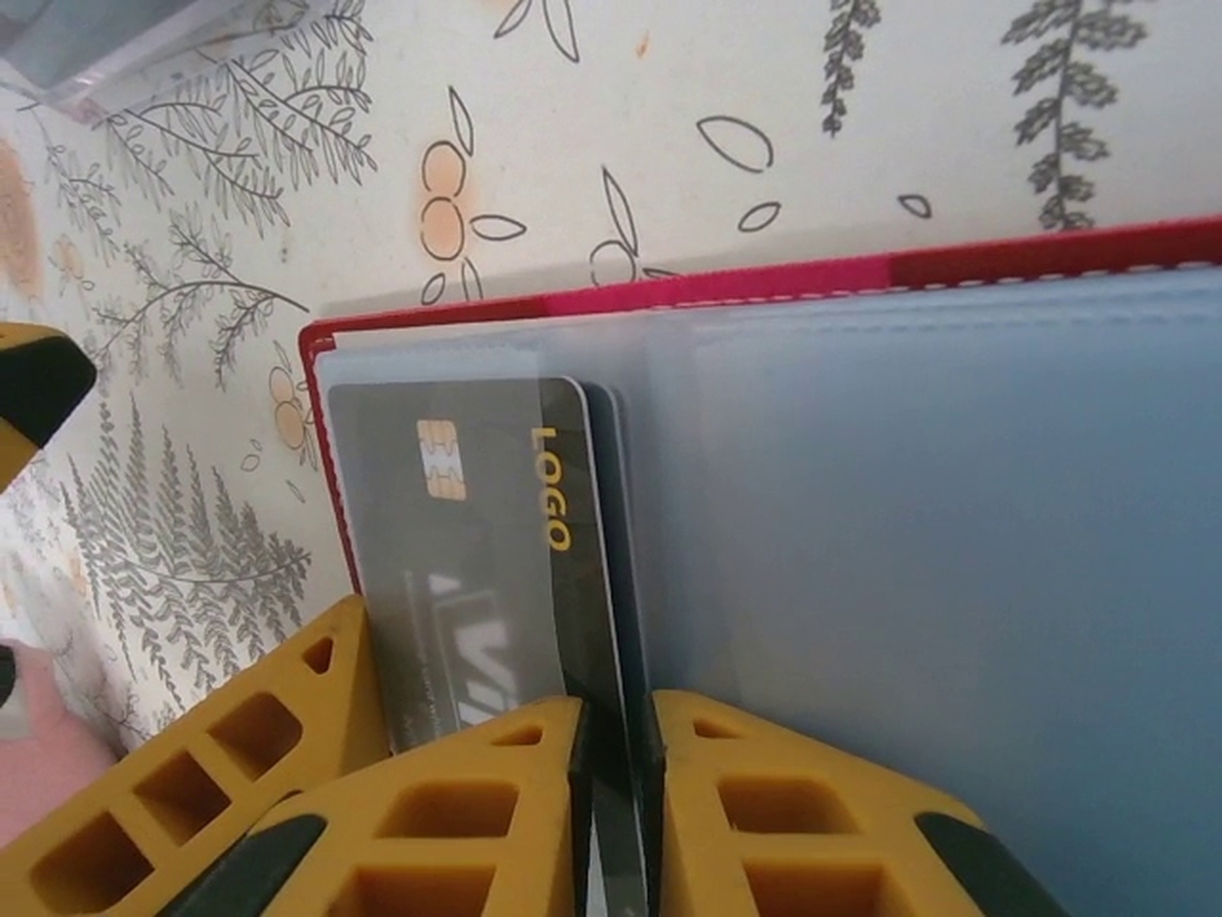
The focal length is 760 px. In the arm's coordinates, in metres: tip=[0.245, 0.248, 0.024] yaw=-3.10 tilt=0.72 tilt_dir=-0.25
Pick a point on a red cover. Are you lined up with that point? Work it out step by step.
Red cover: at (1156, 247)
Spot straight below the gripper: (617, 731)
Gap right in the image: about 0.045 m
Gap up in the image: about 0.058 m
Image right, in the arm's axes = (cos(yaw), sin(yaw)) = (cos(-3.10), sin(-3.10)) = (-0.999, -0.042)
Image up, in the arm's axes = (-sin(yaw), cos(yaw)) = (0.042, -0.999)
Move = gap right * image right + gap up * image up = 0.045 * (-0.999, -0.042) + 0.058 * (0.042, -0.999) = (-0.043, -0.060) m
New position = tip + move = (0.245, 0.248) + (-0.043, -0.060) = (0.202, 0.188) m
Distance to move = sqrt((-0.043)^2 + (-0.060)^2) = 0.074 m
Lined up (within 0.02 m)? 0.074 >= 0.02, so no
